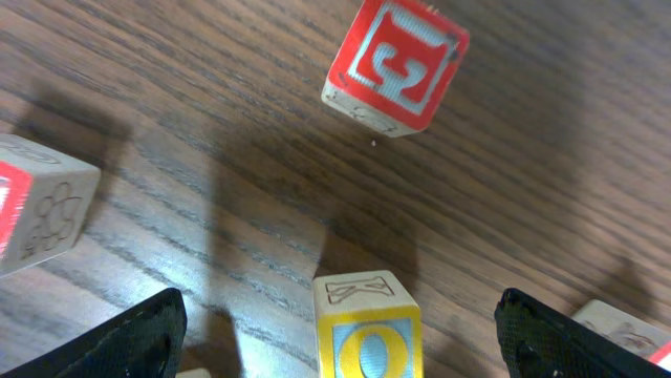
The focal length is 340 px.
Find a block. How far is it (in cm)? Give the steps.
Position in the image: (367, 309)
Edges: (317, 329), (421, 322)
Apparent size = √((421 − 317)² + (329 − 322)²) = 104 px
Actual size ≈ 2.9 cm
Distance from the camera = focal length × actual size ÷ apparent size = 340 × 2.9 ÷ 104 = 9.5 cm
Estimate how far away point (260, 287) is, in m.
0.121
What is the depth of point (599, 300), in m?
0.134
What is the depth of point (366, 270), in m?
0.125
